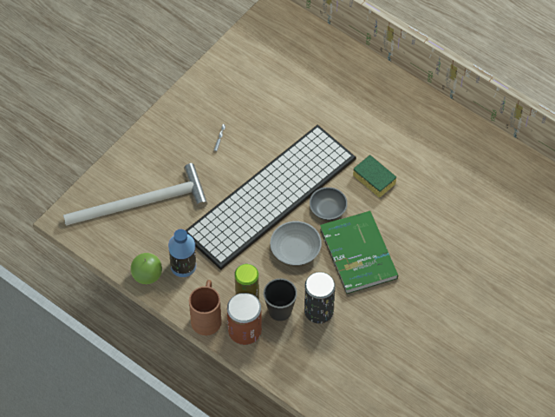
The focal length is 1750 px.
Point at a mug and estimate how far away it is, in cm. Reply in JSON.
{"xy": [205, 309], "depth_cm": 390.0}
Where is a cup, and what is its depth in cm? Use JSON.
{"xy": [280, 298], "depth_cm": 390.5}
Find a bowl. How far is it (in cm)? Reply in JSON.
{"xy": [328, 203], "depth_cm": 404.8}
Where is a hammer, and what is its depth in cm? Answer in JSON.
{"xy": [145, 198], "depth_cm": 403.4}
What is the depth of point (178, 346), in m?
4.720
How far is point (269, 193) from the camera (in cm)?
404.8
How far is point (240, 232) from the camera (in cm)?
399.2
